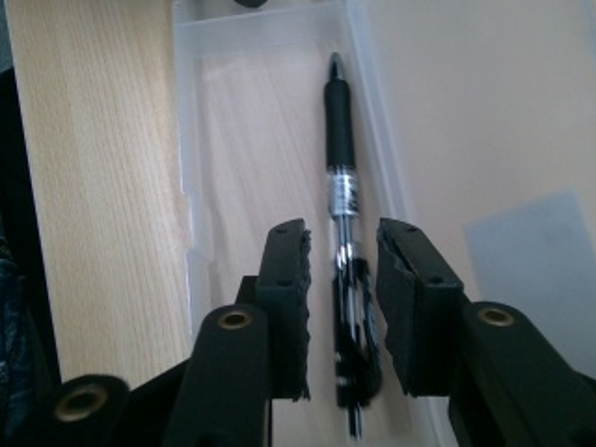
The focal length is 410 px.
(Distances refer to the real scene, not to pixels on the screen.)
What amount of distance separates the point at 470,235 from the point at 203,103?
125 millimetres

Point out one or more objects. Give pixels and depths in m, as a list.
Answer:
- pen (343, 215): 0.155 m
- box tray (222, 140): 0.174 m

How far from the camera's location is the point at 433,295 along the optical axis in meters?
0.07

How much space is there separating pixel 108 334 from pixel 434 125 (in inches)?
6.11

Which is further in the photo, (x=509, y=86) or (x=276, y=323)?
(x=509, y=86)

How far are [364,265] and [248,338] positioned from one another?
95 millimetres

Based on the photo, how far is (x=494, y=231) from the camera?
0.513 ft

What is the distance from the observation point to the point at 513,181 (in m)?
0.16

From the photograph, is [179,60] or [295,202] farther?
[179,60]

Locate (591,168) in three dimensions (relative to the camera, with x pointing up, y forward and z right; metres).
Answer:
(0.022, 0.161, 0.120)

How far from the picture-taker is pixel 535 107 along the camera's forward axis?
0.17m

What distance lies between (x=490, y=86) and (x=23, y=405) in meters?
0.25

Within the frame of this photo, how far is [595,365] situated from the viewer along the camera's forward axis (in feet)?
0.46

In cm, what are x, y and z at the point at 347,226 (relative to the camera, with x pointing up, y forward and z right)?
(-0.1, 15.5, 1.9)

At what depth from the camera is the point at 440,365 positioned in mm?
70

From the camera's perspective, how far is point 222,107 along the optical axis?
179 millimetres

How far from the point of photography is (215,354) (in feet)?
0.20
